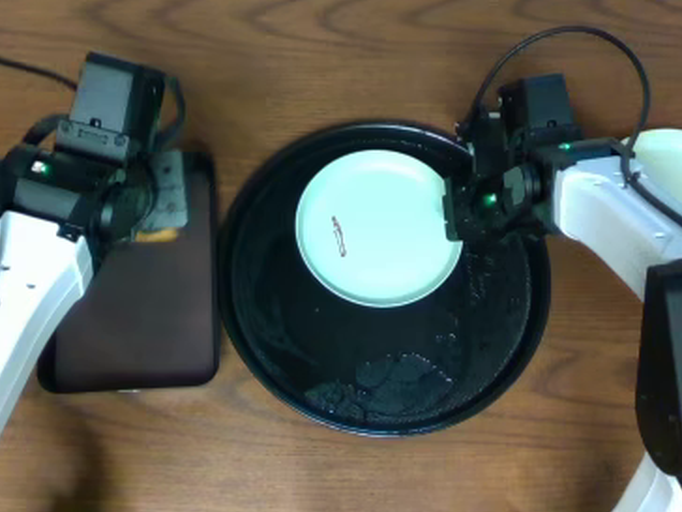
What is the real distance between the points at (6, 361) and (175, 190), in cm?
26.8
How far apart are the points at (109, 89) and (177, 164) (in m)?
0.14
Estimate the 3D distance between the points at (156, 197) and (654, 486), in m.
0.42
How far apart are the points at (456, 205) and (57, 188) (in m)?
0.46
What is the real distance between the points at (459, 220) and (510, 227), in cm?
4.9
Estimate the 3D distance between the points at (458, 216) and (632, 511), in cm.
32.7
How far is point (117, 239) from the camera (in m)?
0.56
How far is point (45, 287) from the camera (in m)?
0.49
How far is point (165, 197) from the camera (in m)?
0.70
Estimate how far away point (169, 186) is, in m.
0.70
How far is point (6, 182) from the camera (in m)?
0.52
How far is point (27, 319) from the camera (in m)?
0.47
